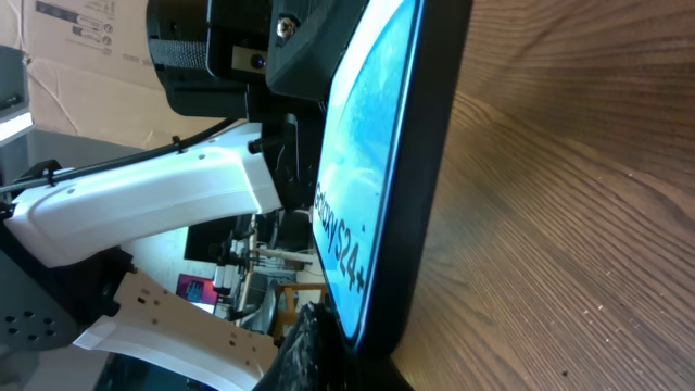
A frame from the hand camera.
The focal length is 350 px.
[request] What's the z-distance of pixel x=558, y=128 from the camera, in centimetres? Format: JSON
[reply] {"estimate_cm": 28.6}
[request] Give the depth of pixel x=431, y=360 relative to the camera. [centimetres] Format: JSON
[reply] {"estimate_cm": 38.5}
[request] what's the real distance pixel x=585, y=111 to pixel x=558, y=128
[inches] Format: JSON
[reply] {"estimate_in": 0.9}
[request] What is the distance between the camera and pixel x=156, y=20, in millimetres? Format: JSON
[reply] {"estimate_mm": 188}
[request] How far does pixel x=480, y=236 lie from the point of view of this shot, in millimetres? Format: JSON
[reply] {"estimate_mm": 349}
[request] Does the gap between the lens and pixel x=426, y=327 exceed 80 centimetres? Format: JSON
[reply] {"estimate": false}
